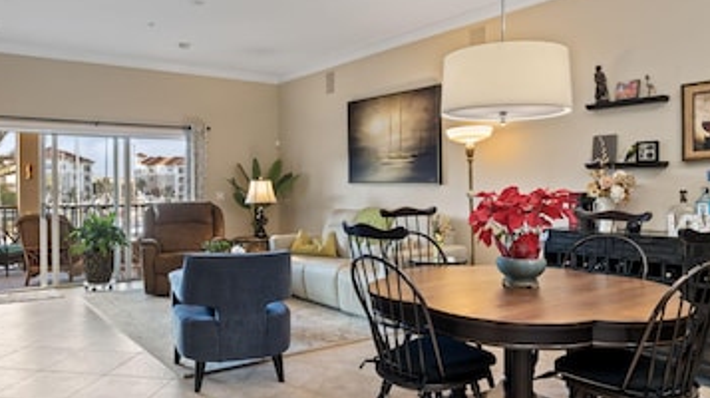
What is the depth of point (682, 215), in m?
3.970
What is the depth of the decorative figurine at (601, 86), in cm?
448.0
